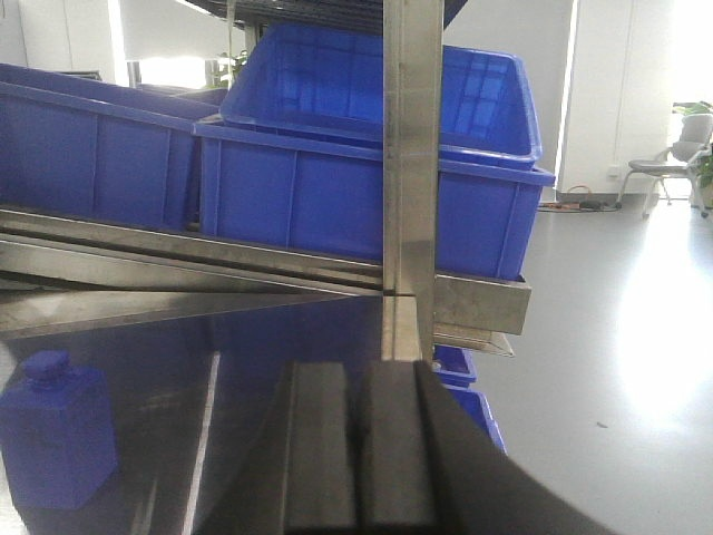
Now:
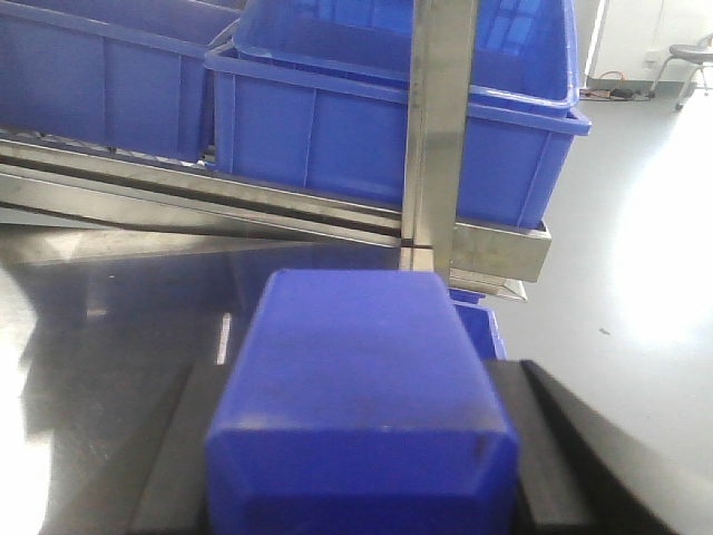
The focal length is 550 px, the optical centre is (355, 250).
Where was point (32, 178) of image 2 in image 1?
[16, 242]
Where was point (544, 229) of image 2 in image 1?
[523, 280]
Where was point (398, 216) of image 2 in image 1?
[379, 270]
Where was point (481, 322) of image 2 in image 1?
[474, 405]
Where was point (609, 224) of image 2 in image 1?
[594, 321]
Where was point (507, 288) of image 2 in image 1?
[493, 344]
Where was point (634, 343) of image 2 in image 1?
[634, 436]
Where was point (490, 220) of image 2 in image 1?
[470, 273]
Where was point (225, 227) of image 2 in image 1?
[207, 284]
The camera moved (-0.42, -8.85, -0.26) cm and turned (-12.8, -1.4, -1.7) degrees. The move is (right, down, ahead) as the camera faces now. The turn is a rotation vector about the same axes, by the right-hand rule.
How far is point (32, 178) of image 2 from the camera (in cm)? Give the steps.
Same point in image 1: (16, 242)
Lens distortion: small
Without the rotation = (16, 242) rotated by (12.8, 1.4, 1.7) degrees = (27, 107)
Parallax in y = 107 - 178 = -71 px
Pixels from centre = 107 - 250 = -143 px
Depth = (focal length × move down - pixels from centre × move ahead) / parallax = (550 × (-8.85) - (-143) × (-0.26)) / (-71) = (-4867.5 - 37.18) / (-71) = -4904.68 / (-71) = 69.1 cm
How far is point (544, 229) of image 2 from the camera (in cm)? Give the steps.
Same point in image 1: (523, 280)
Lens distortion: small
Without the rotation = (523, 280) rotated by (12.8, 1.4, 1.7) degrees = (541, 161)
Parallax in y = 161 - 229 = -68 px
Pixels from centre = 161 - 250 = -89 px
Depth = (focal length × move down - pixels from centre × move ahead) / parallax = (550 × (-8.85) - (-89) × (-0.26)) / (-68) = (-4867.5 - 23.14) / (-68) = -4890.64 / (-68) = 71.9 cm
